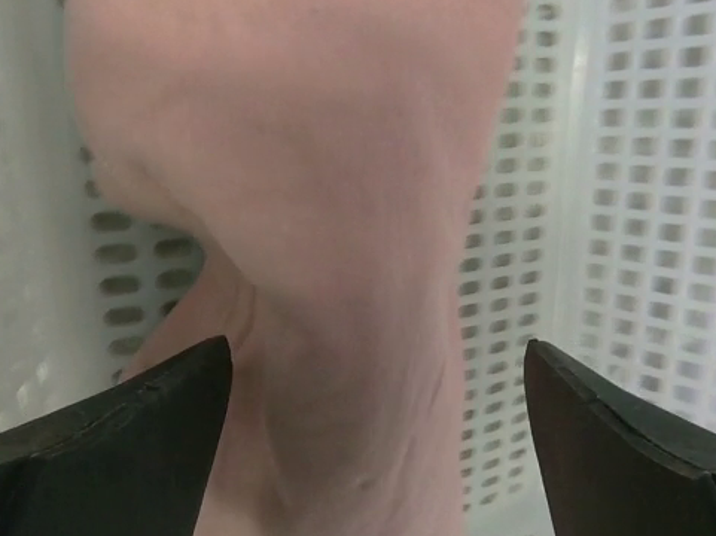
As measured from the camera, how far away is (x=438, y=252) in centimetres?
14.6

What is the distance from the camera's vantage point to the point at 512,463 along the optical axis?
0.269 meters

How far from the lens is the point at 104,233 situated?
6.89 inches

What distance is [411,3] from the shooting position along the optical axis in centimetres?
12.9

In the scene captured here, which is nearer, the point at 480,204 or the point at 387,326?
the point at 387,326

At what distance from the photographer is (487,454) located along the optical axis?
26.0cm

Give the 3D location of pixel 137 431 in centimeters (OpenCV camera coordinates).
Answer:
(-3.7, 2.7, 9.9)

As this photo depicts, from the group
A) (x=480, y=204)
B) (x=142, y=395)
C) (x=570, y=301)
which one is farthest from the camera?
(x=570, y=301)

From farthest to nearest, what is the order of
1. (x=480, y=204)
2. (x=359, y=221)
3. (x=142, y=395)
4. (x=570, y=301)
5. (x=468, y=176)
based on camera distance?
(x=570, y=301) → (x=480, y=204) → (x=468, y=176) → (x=359, y=221) → (x=142, y=395)

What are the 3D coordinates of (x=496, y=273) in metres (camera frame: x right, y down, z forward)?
(0.057, 0.002, 0.238)

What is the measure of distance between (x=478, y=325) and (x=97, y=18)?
0.175 m

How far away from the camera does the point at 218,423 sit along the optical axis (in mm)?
141

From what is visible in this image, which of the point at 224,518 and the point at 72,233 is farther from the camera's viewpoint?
the point at 72,233

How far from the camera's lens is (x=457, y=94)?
5.58 inches

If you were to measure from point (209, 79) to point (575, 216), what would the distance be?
0.587 ft

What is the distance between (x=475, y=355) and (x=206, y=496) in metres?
0.134

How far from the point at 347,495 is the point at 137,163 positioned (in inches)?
3.55

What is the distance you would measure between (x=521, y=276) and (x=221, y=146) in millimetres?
162

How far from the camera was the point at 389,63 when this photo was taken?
5.01 inches

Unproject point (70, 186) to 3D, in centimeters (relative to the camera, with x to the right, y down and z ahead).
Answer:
(-8.0, -2.3, 16.9)

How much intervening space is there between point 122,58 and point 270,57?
0.028 metres

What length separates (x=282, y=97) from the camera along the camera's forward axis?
0.387 feet
